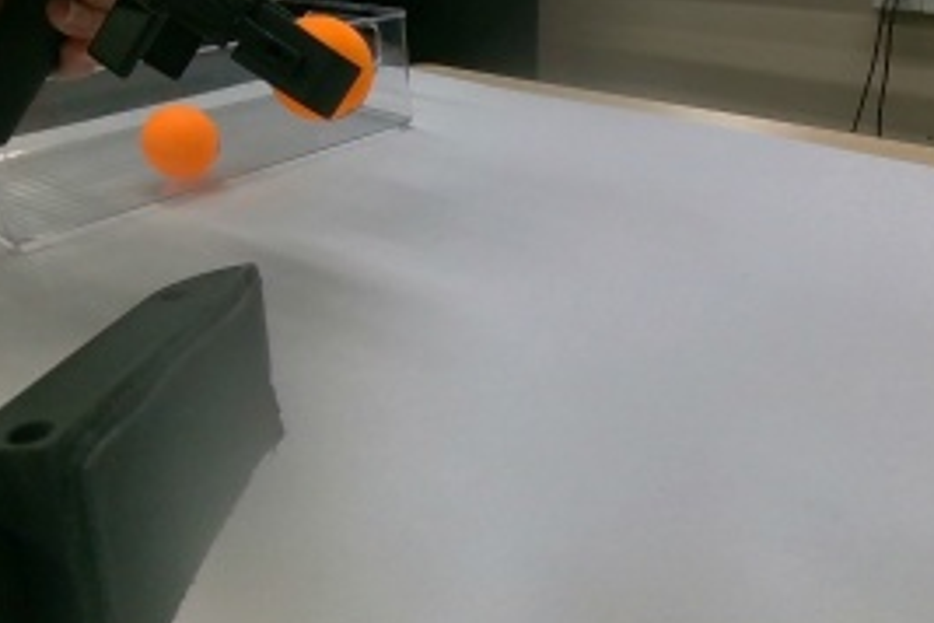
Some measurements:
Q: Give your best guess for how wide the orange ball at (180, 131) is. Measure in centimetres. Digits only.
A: 3.8
